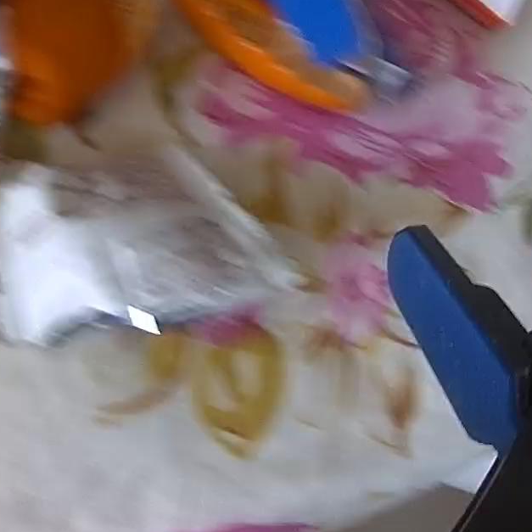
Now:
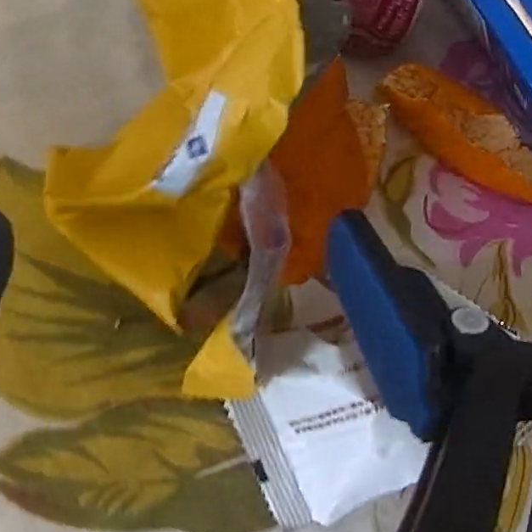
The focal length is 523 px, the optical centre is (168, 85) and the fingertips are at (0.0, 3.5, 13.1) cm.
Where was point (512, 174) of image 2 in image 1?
[295, 77]
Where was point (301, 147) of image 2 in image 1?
[38, 11]
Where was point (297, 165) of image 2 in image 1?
[32, 24]
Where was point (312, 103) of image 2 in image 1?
out of view
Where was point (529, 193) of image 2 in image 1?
[314, 98]
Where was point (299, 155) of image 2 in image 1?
[35, 17]
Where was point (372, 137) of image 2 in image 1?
[131, 19]
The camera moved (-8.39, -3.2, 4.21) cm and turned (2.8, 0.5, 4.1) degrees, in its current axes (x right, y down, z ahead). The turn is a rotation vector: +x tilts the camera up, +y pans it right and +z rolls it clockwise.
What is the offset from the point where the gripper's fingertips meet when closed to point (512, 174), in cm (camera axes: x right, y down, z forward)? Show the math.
In image 1: (295, 77)
Lens distortion: too large to triangulate
Depth: about 16.4 cm
Right of the camera: about 13.0 cm
Down from the camera: about 3.4 cm
From the fingertips = (right, down, depth) - fingertips = (13.0, 3.4, 16.4) - (0.0, 3.5, 13.1) = (13.0, -0.1, 3.3) cm
Is that point where the fingertips would close? no
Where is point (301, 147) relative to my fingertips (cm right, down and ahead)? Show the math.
In image 1: (38, 11)
Lens distortion: small
Corrected for the turn = (38, 11) rotated by (-2.8, -0.5, -4.1) degrees = (30, 46)
Disparity in x = 30 - 301 = -271 px
Pixels from centre = 30 - 168 = -138 px
Depth = (focal length * move right - pixels from centre * move ahead) / disparity = (523 * (-8.39) - (-138) * 4.21) / (-271) = (-4387.97 - (-580.98)) / (-271) = -3806.99 / (-271) = 14.0 cm
Right of the camera = (x - centre x) * depth / focal length = (301 - 168) * 14.0 / 523 = 3.6 cm
Down from the camera = (y - centre y) * depth / focal length = (147 - 85) * 14.0 / 523 = 1.7 cm
From the fingertips = (right, down, depth) - fingertips = (3.6, 1.7, 14.0) - (0.0, 3.5, 13.1) = (3.6, -1.8, 0.9) cm
Is that point where the fingertips would close? maybe
